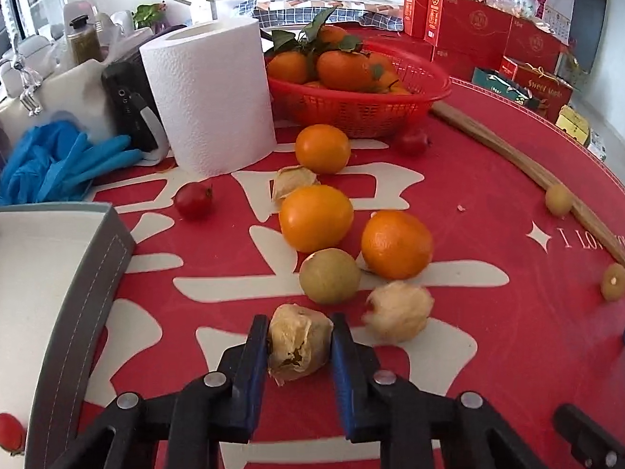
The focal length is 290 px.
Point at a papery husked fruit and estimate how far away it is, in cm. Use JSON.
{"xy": [297, 348], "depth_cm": 10.2}
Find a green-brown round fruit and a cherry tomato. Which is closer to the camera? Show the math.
Green-brown round fruit: at (329, 276), depth ≈ 12.1 cm
Cherry tomato: at (193, 200), depth ≈ 16.2 cm
Comparison: 12.1 < 16.2
Answer: green-brown round fruit
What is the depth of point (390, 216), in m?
0.127
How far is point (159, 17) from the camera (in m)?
1.151
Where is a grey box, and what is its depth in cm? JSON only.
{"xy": [82, 286], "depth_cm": 11.2}
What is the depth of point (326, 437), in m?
0.101
